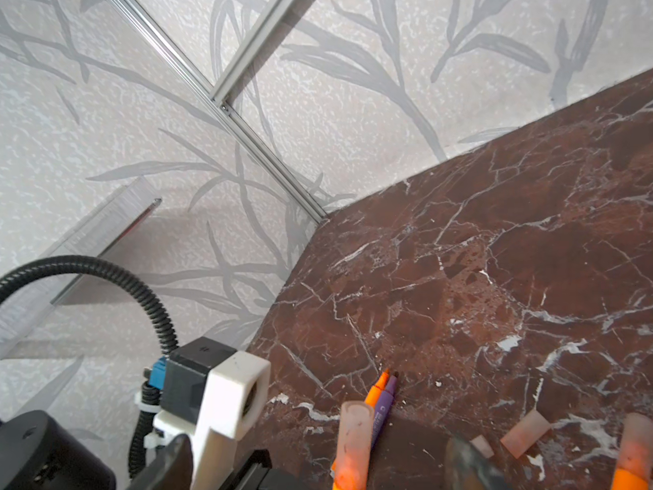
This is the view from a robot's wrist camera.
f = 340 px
To crop away whatever lies beyond the orange pen at x=637, y=445, on the side opposite the purple marker pen at x=385, y=400, which edge of the image would you trim, right or left? -> Right.
Putting the orange pen at x=637, y=445 into the spot the purple marker pen at x=385, y=400 currently occupies means moving it which way in the image, left or right? -> Left.
